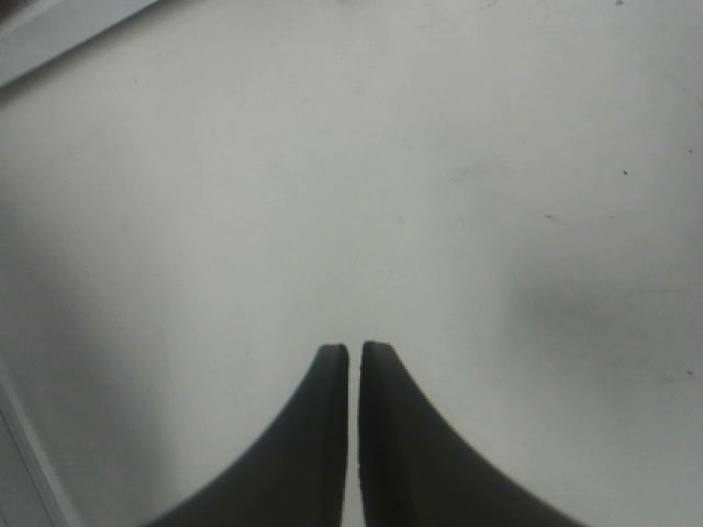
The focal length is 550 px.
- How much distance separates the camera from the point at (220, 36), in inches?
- Approximately 10.4 in
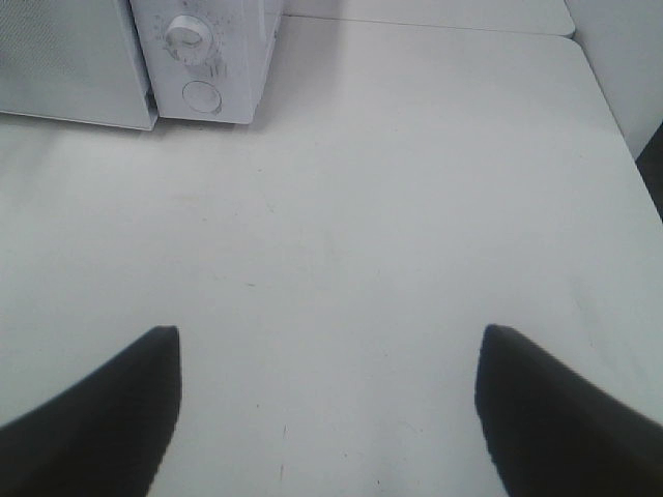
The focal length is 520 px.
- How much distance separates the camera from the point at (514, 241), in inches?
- Approximately 18.0 in
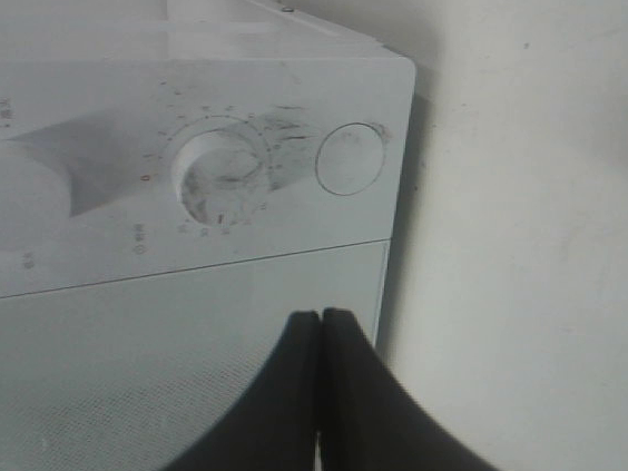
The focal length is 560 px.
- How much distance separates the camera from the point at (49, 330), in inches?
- Approximately 9.5 in
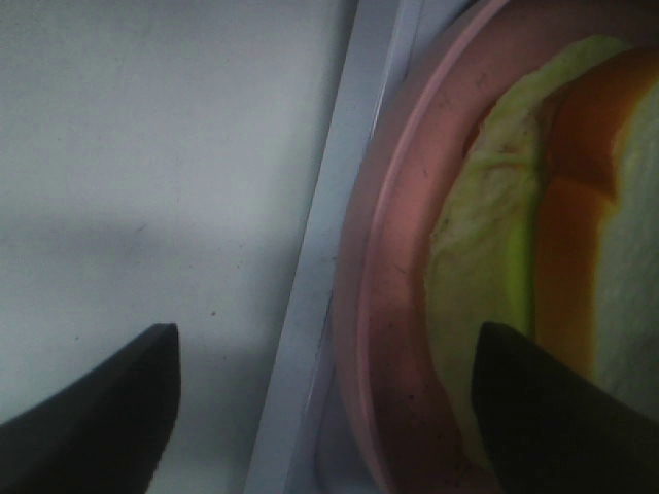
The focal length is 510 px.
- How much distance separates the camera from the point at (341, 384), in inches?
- Approximately 6.0 in
